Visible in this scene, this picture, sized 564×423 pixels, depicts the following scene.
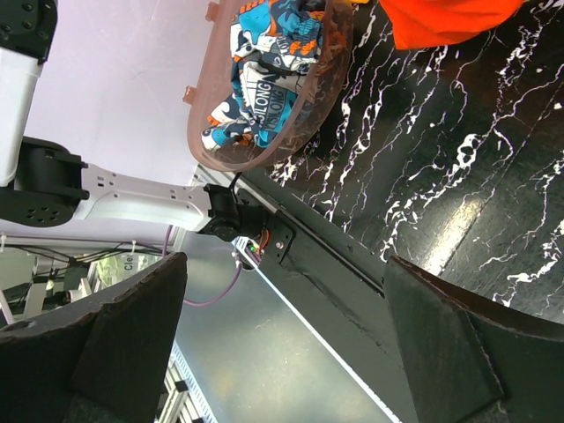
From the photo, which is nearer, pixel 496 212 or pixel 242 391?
pixel 496 212

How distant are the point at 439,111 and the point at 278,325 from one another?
43.9 cm

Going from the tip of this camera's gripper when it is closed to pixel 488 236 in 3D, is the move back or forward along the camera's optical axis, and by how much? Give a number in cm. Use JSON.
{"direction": "forward", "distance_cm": 25.4}

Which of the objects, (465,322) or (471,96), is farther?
(471,96)

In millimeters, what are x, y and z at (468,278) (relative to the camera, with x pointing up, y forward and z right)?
(-77, 414, 221)

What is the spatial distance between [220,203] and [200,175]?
32.9 centimetres

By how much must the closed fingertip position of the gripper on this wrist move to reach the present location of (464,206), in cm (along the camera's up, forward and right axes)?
(3.0, 27.6, 22.4)

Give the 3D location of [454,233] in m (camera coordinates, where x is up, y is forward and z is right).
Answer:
(-0.023, 0.431, 0.212)

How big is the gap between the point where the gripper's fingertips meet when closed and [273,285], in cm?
51.4

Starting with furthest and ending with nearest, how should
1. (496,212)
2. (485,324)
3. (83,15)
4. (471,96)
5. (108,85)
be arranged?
1. (108,85)
2. (83,15)
3. (471,96)
4. (496,212)
5. (485,324)

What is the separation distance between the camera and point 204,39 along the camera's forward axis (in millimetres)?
762

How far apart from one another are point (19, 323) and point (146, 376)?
4.5 centimetres

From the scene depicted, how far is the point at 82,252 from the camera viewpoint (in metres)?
0.825

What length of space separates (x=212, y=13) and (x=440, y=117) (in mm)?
520

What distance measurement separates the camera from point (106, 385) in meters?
0.084

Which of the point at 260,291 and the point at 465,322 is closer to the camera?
the point at 465,322

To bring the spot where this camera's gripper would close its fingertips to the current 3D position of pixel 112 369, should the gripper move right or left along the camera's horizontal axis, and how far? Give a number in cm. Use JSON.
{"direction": "left", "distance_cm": 4.2}

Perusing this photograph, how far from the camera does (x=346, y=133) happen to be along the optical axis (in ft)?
1.871

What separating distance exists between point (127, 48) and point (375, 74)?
0.492 metres

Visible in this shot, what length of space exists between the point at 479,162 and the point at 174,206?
0.422m

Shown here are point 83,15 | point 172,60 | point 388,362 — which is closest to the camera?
point 388,362

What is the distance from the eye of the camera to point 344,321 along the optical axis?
529 millimetres

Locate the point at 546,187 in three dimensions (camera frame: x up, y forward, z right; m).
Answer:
(0.030, 0.368, 0.282)

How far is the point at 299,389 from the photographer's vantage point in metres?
0.579

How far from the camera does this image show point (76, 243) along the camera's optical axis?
2.639 feet

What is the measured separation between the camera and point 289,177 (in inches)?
25.88

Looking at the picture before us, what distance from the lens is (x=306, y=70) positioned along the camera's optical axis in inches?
20.87
